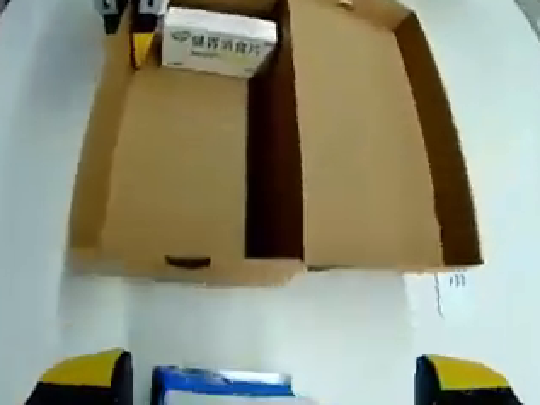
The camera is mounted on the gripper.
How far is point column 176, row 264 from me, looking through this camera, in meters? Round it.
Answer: 0.22
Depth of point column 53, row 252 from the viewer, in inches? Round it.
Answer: 11
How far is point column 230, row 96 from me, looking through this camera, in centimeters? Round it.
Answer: 37
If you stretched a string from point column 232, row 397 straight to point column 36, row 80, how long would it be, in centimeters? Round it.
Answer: 37
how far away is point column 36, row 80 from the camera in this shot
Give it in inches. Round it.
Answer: 13
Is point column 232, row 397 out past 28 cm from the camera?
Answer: nope
